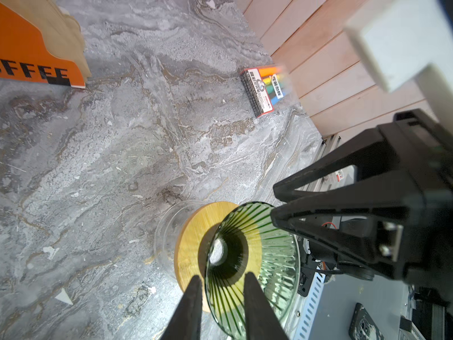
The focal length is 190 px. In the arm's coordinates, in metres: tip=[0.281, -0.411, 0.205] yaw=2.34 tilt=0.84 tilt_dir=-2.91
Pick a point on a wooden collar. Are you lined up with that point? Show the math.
Wooden collar: at (188, 244)
Spot straight below the gripper: (148, 246)
Gap right in the image ≈ 0.015 m
Gap up in the image ≈ 0.010 m
Image right, in the arm's axes = (cos(yaw), sin(yaw)) = (cos(2.34), sin(2.34)) = (-0.696, 0.718)
Image up, in the arm's axes = (-sin(yaw), cos(yaw)) = (-0.718, -0.696)
Move = gap right * image right + gap up * image up = 0.015 * (-0.696, 0.718) + 0.010 * (-0.718, -0.696) = (-0.018, 0.004) m
Goal = tip + move = (0.281, -0.411) + (-0.018, 0.004) = (0.263, -0.407) m
Length of the move = sqrt((-0.018)^2 + 0.004^2) = 0.018 m
Lined up (within 0.02 m)? 0.018 < 0.02, so yes
